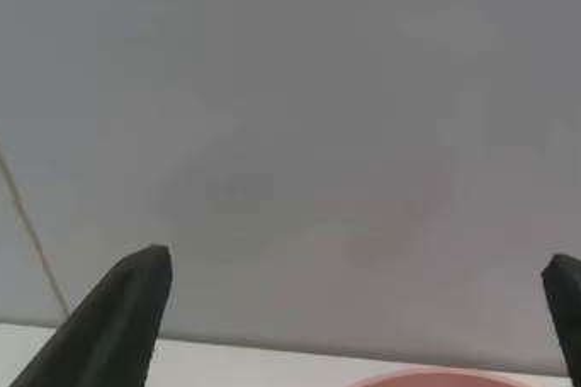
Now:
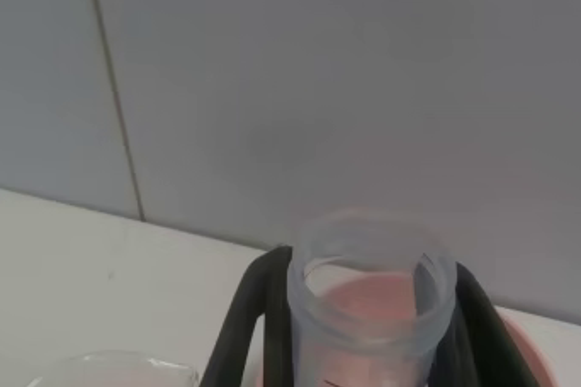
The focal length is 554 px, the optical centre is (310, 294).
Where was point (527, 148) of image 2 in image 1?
[556, 171]
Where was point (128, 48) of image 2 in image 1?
[6, 109]
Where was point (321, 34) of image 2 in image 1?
[265, 56]
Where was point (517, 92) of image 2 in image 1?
[539, 99]
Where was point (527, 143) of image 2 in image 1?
[556, 165]
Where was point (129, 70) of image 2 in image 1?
[15, 138]
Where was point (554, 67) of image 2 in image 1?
out of view
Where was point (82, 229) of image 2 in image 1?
out of view
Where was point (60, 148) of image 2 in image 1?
out of view
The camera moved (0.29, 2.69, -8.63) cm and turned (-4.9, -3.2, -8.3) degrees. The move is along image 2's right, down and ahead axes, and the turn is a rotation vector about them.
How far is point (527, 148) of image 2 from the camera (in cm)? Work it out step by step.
Match in image 1: (556, 171)
Lens distortion: small
Without the rotation = (556, 171) rotated by (4.9, 3.2, 8.3) degrees = (619, 157)
Parallax in x = 619 - 527 = 92 px
Pixels from centre = 619 - 310 = 309 px
Depth = (focal length * move right - pixels from centre * move ahead) / parallax = (554 * 0.29 - 309 * (-8.63)) / 92 = (160.66 - (-2666.67)) / 92 = 2827.33 / 92 = 30.7 cm
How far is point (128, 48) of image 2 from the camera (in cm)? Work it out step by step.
Match in image 1: (6, 109)
Lens distortion: small
Without the rotation = (6, 109) rotated by (4.9, 3.2, 8.3) degrees = (68, 20)
Parallax in x = 68 - 128 = -60 px
Pixels from centre = 68 - 310 = -242 px
Depth = (focal length * move right - pixels from centre * move ahead) / parallax = (554 * 0.29 - (-242) * (-8.63)) / (-60) = (160.66 - 2088.46) / (-60) = -1927.8 / (-60) = 32.1 cm
